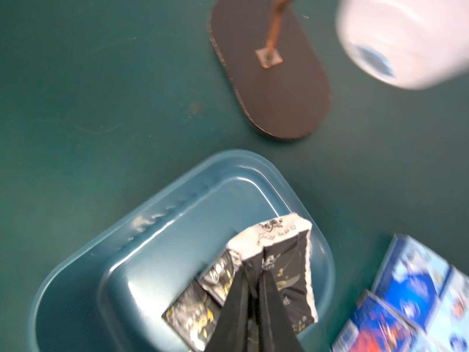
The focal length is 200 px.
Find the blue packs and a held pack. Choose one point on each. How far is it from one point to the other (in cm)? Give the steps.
Blue packs: pixel (411, 292), depth: about 22.4 cm
Held pack: pixel (275, 240), depth: about 9.6 cm
Gap across the image: about 20.0 cm
Depth gap = 22.4 - 9.6 = 12.8 cm
Total distance = sqrt(gap across the image^2 + depth gap^2) = sqrt(20.0^2 + 12.8^2) = 23.7 cm
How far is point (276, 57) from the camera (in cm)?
27.1
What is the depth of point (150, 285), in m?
0.232
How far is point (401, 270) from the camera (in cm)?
23.0
